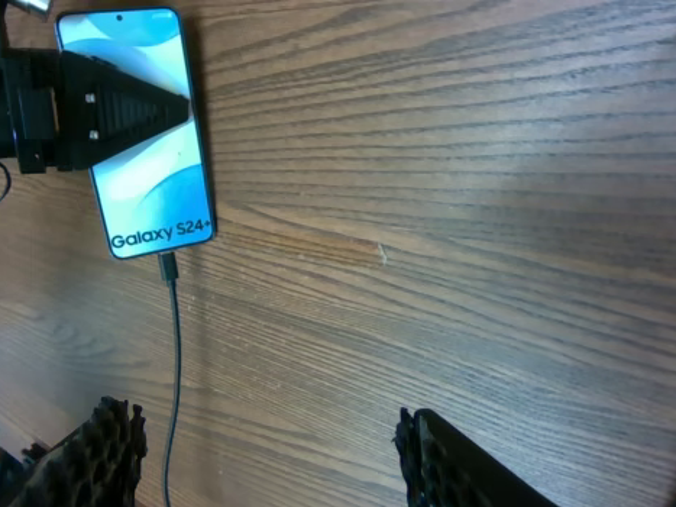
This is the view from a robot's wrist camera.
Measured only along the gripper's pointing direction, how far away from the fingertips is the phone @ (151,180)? 9.7 inches
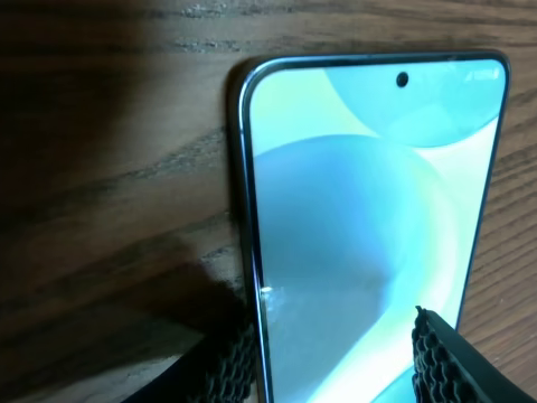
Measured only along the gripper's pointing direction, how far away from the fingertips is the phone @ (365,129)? 0.4 inches
